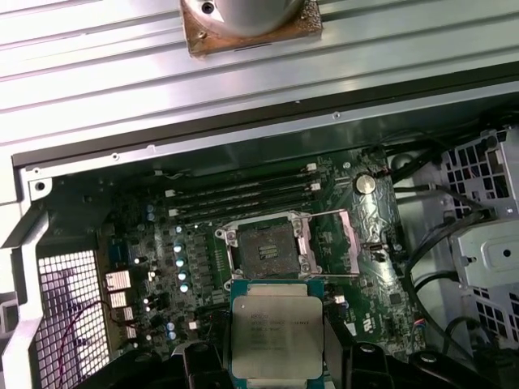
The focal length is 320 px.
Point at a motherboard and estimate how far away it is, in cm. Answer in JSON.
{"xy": [316, 216], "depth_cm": 34.0}
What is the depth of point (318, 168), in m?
0.343
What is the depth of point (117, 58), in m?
0.369
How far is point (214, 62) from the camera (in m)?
0.371
